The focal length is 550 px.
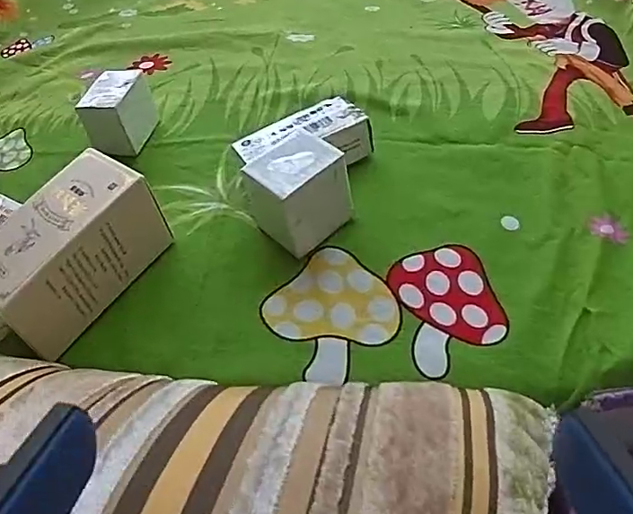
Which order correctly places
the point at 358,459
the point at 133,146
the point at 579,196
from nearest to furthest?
the point at 358,459
the point at 579,196
the point at 133,146

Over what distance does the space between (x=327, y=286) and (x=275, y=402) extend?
93mm

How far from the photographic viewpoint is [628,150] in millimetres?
301

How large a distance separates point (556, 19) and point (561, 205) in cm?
21.9

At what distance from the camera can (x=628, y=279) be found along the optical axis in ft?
0.796

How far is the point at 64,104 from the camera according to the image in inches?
15.86

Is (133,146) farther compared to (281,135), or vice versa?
(133,146)

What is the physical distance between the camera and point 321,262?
10.89 inches

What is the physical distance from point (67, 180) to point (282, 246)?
0.386ft

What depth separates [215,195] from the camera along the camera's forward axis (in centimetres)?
31.4

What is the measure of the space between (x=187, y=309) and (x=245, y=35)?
0.853 feet

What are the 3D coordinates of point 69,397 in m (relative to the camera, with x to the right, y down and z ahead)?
(-0.089, 0.051, 0.180)

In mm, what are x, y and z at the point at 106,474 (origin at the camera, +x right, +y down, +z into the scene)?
(-61, 63, 143)

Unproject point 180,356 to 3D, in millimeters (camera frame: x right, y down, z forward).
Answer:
(-64, 47, 252)

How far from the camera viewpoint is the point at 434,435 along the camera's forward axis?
0.167 metres

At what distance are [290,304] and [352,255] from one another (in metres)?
0.041

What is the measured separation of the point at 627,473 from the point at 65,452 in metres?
0.104

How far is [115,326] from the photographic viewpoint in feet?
0.873

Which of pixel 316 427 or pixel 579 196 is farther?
pixel 579 196

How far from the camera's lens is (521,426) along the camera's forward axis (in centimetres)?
18.8

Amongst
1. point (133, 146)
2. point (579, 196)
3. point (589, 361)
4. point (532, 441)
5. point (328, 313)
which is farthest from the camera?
point (133, 146)

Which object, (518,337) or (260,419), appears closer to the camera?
(260,419)

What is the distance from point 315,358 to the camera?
24.4cm
